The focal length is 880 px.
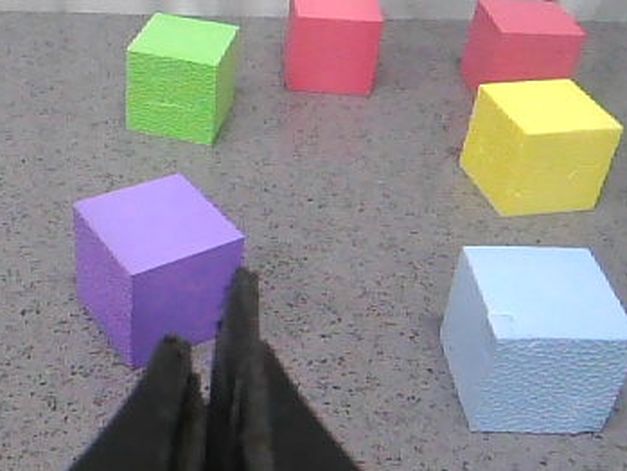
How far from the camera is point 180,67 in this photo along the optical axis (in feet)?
1.774

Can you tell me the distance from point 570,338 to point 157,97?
0.990 ft

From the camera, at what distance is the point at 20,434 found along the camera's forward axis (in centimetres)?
37.1

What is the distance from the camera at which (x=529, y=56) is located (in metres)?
0.634

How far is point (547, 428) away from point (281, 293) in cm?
14.3

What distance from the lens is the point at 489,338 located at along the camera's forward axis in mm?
385

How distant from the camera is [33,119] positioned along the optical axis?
1.882 feet

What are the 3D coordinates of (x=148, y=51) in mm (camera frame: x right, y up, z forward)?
(-103, 115, 541)

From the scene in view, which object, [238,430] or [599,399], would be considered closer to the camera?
[238,430]

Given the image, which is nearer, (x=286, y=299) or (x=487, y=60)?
(x=286, y=299)

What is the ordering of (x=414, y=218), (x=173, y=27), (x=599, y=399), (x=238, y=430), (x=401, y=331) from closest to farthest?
(x=238, y=430) < (x=599, y=399) < (x=401, y=331) < (x=414, y=218) < (x=173, y=27)

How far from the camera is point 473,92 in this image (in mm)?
672

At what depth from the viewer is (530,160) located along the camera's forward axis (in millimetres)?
524

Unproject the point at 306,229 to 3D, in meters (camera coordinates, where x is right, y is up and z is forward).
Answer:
(-0.004, 0.004, 0.513)

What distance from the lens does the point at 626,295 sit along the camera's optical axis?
0.501 m

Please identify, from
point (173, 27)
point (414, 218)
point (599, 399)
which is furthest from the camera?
point (173, 27)

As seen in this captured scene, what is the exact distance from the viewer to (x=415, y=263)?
1.643ft

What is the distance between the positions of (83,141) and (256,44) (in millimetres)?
199

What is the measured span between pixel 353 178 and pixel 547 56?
0.590 feet

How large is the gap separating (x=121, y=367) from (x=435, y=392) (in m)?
0.148

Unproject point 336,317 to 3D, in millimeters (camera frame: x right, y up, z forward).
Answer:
(12, -42, 456)

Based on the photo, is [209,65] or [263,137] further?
[263,137]

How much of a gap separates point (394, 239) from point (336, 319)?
80 mm
